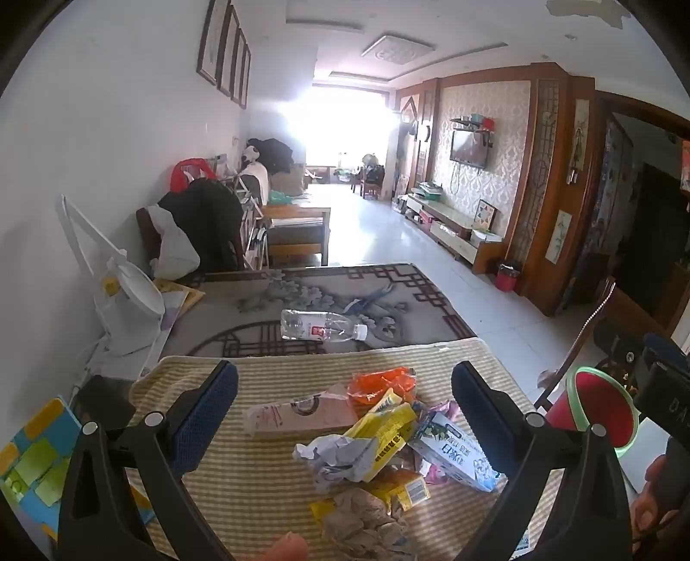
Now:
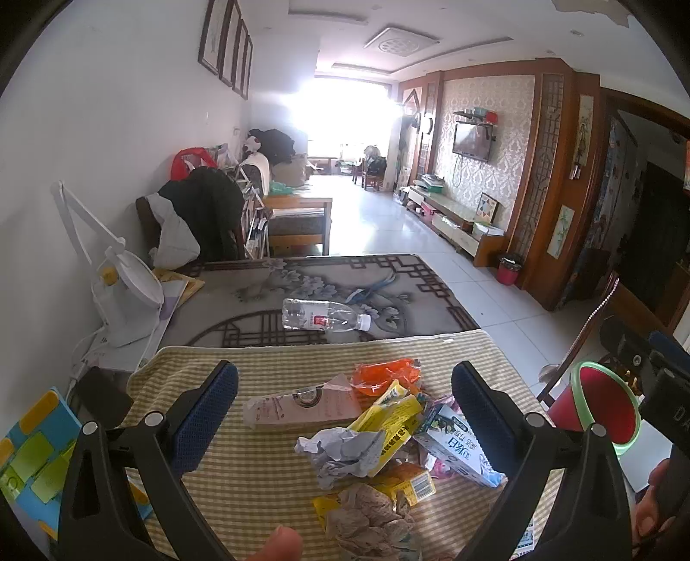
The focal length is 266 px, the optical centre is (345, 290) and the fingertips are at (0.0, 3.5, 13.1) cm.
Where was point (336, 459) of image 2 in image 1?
[331, 465]
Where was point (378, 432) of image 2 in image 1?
[372, 439]
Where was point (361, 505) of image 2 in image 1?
[356, 509]
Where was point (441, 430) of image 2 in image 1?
[434, 437]
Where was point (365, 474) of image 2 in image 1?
[360, 479]
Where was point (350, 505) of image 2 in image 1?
[345, 509]
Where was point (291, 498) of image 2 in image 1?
[290, 502]
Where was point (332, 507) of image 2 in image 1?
[329, 511]
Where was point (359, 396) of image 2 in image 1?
[356, 404]
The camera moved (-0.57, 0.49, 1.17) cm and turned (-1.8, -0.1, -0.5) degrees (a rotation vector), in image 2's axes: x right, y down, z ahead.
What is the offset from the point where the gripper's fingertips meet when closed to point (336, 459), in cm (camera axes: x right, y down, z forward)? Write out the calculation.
Same point in image 1: (331, 465)
Lens distortion: too large to triangulate
Estimated depth ≈ 20.6 cm
Right of the camera ≈ -0.8 cm
Down from the camera ≈ 15.4 cm
Offset = (right, down, depth) - fingertips = (-0.8, 15.4, 20.6) - (0.0, 3.5, 13.1) = (-0.8, 11.9, 7.5) cm
Between the fingers? no
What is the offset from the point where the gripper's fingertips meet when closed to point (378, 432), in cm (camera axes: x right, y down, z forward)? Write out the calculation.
Same point in image 1: (372, 439)
Lens distortion: too large to triangulate
Estimated depth ≈ 20.7 cm
Right of the camera ≈ 2.9 cm
Down from the camera ≈ 12.4 cm
Offset = (right, down, depth) - fingertips = (2.9, 12.4, 20.7) - (0.0, 3.5, 13.1) = (2.9, 8.9, 7.6) cm
Between the fingers? no
